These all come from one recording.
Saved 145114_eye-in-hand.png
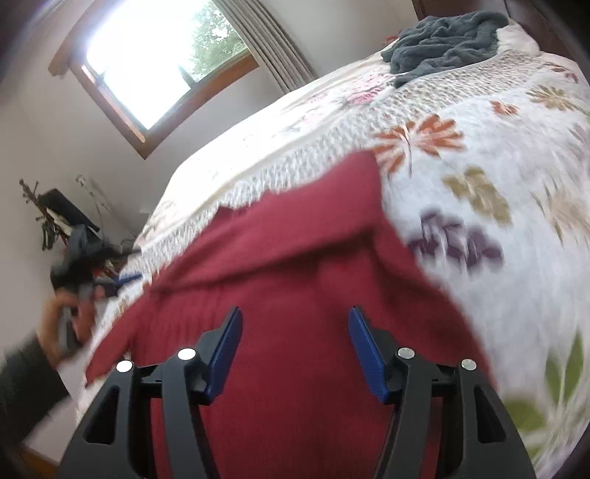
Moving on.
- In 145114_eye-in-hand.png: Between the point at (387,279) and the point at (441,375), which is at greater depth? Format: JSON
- {"value": "point at (387,279)"}
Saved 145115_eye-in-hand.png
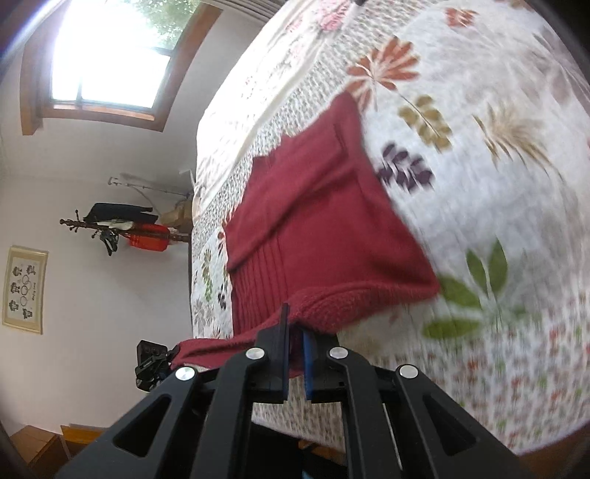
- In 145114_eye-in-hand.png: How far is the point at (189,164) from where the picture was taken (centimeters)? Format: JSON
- {"value_cm": 118.0}
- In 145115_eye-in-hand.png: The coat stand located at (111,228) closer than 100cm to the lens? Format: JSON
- {"value": false}
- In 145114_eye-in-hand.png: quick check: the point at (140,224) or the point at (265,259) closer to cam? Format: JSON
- {"value": "point at (265,259)"}
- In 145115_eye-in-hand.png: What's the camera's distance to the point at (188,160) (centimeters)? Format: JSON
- {"value_cm": 227.6}
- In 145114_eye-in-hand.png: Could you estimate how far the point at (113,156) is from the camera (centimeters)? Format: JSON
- {"value_cm": 164.8}
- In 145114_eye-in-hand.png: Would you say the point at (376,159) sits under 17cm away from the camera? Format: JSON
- {"value": false}
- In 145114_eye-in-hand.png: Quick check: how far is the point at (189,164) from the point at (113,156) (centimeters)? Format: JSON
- {"value_cm": 144.0}
